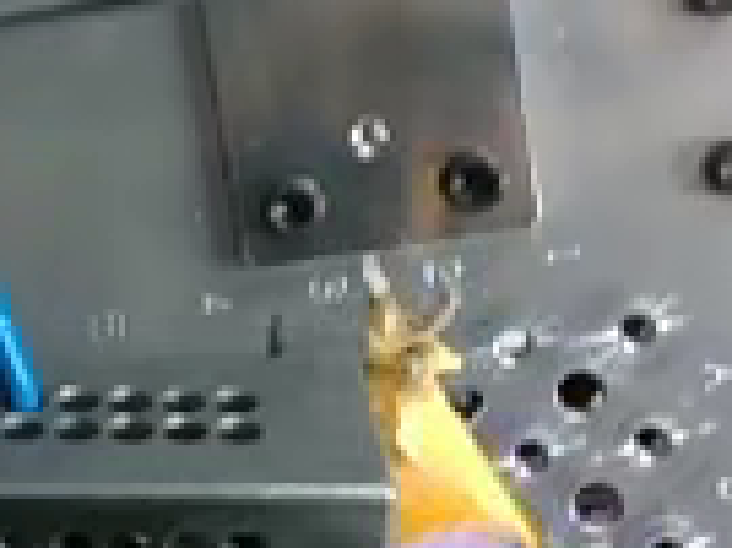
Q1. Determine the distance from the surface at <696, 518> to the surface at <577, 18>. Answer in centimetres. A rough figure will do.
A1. Around 9 cm, point to point.

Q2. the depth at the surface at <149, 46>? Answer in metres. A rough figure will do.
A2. That's 0.28 m.

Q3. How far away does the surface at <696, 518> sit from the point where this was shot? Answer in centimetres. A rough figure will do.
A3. It's 29 cm away.

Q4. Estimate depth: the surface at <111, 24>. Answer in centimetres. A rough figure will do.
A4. About 28 cm.

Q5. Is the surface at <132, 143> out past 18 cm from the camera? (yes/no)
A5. Yes

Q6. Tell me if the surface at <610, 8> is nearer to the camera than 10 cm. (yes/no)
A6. No

